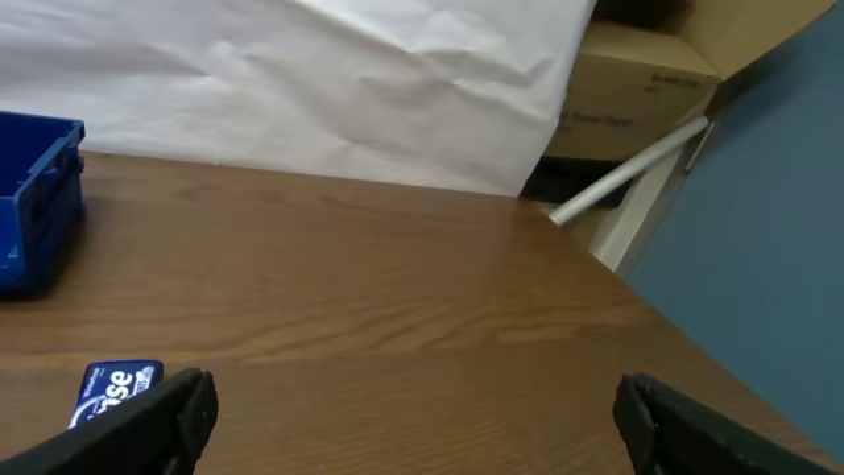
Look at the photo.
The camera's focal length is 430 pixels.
**Question:** Looking at this image, would you say the blue packet sits within 11 centimeters of the gripper's fingertips in a direct line?
**Answer:** No

**Question:** Hey, if I nudge the gripper 50 centimeters forward, are the fingertips going to end up past the blue box at (42,209)?
**Answer:** Yes

**Question:** Does the blue box at (42,209) have to shift right or left so it's in the horizontal middle of the photo?
**Answer:** right

